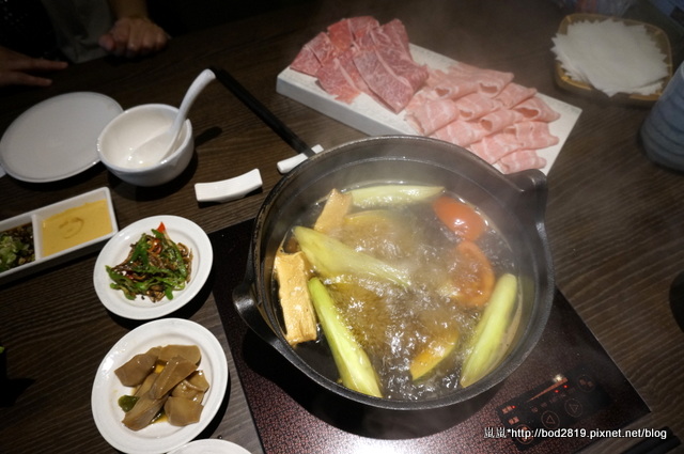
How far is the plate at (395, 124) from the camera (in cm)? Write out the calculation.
Opposite edges: (287, 67), (572, 130)
Real size: about 38.2 cm
Apparent size = sqrt((572 - 287)^2 + (130 - 67)^2) = 292 px
Focal length: about 460 px
Distance = focal length * real size / apparent size = 460 * 38.2 / 292 = 60.2 cm
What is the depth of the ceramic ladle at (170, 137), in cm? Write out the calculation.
Opposite edges: (215, 74), (134, 167)
Real size: about 14.8 cm
Apparent size = sqrt((215 - 134)^2 + (167 - 74)^2) = 123 px
Distance = focal length * real size / apparent size = 460 * 14.8 / 123 = 55.3 cm
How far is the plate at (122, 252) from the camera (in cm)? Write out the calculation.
Opposite edges: (94, 267), (212, 267)
Real size: about 12.4 cm
Apparent size = 212 - 94 = 118 px
Distance = focal length * real size / apparent size = 460 * 12.4 / 118 = 48.3 cm
